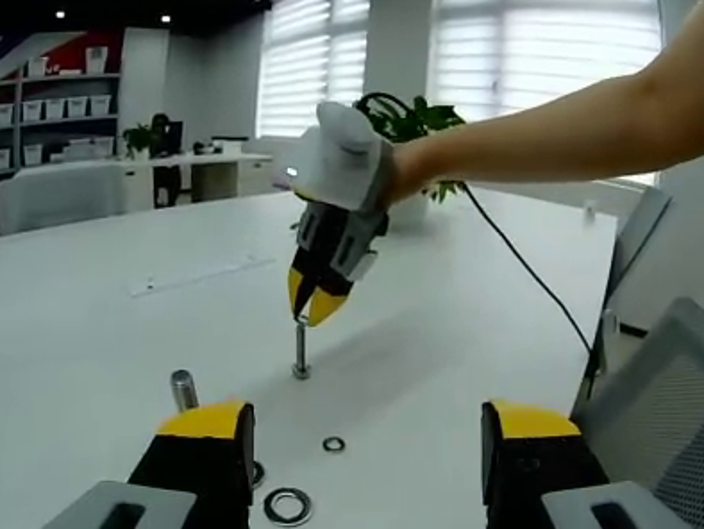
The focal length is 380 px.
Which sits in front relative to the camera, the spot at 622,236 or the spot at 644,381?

the spot at 644,381

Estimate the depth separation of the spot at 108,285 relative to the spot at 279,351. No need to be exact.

11 cm

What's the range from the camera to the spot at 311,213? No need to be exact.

36 cm

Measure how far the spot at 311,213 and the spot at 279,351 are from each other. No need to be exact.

18 cm

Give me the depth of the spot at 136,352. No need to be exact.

39 cm

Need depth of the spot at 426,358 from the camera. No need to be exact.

44 cm

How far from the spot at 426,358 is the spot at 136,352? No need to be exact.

34 cm

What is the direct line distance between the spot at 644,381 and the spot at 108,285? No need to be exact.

74 cm

